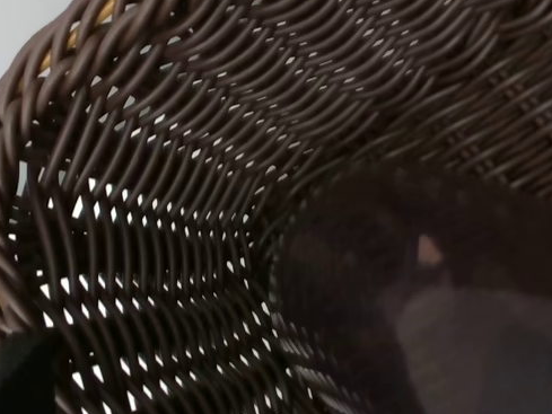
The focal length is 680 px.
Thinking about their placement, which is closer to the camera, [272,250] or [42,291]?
[42,291]

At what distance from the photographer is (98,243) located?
0.177 metres

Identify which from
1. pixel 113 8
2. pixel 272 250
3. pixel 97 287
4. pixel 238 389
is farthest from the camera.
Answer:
pixel 272 250

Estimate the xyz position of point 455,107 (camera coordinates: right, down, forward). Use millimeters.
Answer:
(54, -30, 211)

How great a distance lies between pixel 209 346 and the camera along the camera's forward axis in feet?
0.642

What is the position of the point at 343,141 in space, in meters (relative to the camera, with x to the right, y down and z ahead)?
(0.021, -0.021, 0.217)

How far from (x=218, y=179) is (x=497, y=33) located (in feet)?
0.298

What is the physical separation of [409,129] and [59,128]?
10.7cm

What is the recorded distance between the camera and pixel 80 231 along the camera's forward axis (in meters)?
0.174

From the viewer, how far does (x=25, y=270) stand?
158 millimetres

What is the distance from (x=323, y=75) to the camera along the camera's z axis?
19.1 centimetres

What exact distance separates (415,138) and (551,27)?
0.049 meters

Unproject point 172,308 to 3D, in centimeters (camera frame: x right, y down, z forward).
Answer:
(-2.9, 2.8, 19.0)

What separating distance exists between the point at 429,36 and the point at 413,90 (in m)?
0.020

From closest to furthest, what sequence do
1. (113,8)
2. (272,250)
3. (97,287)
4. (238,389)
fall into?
(113,8), (97,287), (238,389), (272,250)

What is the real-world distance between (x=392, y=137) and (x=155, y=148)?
0.254 feet

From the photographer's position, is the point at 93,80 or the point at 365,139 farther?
the point at 365,139

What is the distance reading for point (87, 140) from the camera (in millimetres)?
168

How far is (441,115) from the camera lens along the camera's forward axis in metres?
0.213

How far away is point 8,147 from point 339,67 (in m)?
0.089

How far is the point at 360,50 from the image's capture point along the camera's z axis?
186mm

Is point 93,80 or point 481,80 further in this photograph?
point 481,80

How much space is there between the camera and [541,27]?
0.199 m
